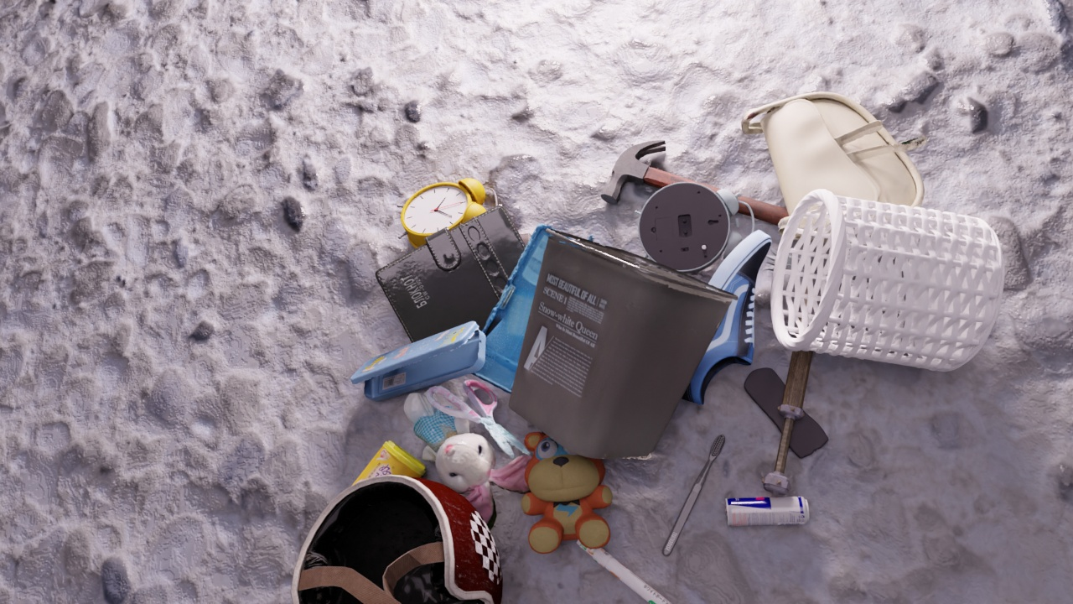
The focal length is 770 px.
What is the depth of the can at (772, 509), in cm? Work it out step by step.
Edges: (726, 512), (809, 510)
Actual size across the view ≈ 10.0 cm
Size in the image = √((809 − 726)² + (512 − 510)²) = 83 px
Distance = focal length × actual size / size in the image = 770 × 10.0 / 83 = 92.8 cm
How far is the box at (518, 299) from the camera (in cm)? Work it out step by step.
Edges: (538, 225), (497, 387)
Actual size across the view ≈ 22.3 cm
Size in the image = √((538 − 497)² + (387 − 225)²) = 167 px
Distance = focal length × actual size / size in the image = 770 × 22.3 / 167 = 102.8 cm
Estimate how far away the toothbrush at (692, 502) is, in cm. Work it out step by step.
Edges: (723, 435), (663, 556)
Actual size across the view ≈ 16.8 cm
Size in the image = √((723 − 663)² + (556 − 435)²) = 135 px
Distance = focal length × actual size / size in the image = 770 × 16.8 / 135 = 95.8 cm
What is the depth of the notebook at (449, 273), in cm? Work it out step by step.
Edges: (394, 312), (524, 242)
Actual size across the view ≈ 21.0 cm
Size in the image = √((524 − 394)² + (312 − 242)²) = 148 px
Distance = focal length × actual size / size in the image = 770 × 21.0 / 148 = 109.3 cm
